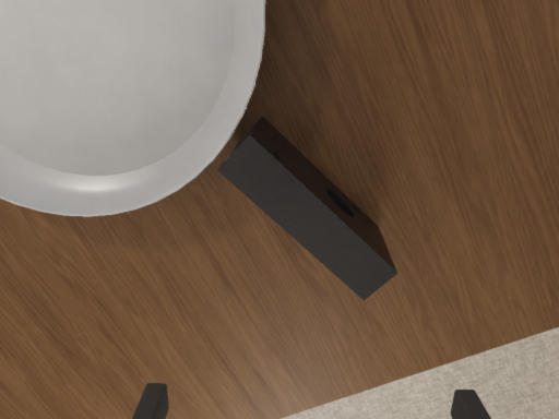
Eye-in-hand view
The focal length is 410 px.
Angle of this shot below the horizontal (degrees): 69°
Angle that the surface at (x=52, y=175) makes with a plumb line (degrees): 63°
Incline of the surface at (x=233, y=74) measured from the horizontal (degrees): 27°
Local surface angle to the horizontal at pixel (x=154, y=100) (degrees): 0°
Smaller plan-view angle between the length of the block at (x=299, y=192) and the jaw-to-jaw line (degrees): 42°
